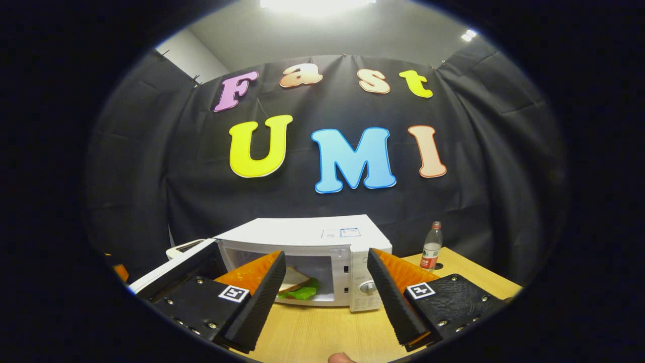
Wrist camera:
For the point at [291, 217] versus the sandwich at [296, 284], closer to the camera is the sandwich at [296, 284].
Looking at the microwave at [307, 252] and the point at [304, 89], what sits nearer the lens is the microwave at [307, 252].
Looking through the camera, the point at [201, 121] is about 0.684m away.
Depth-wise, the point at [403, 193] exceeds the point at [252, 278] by 0.534m.
